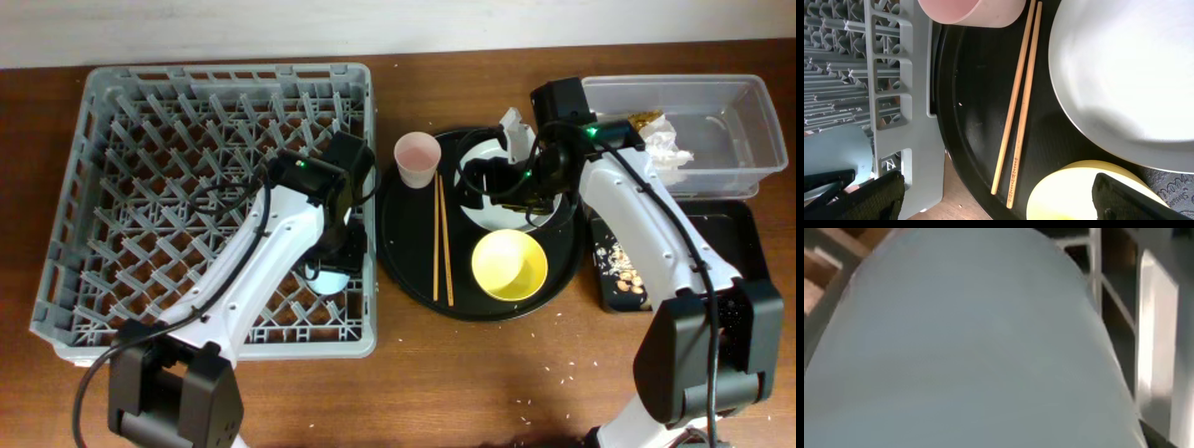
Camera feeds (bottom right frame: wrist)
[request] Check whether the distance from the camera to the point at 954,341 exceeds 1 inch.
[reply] Yes.
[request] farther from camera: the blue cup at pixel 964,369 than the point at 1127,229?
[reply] No.
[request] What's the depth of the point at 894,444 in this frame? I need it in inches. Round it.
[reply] 2 inches.
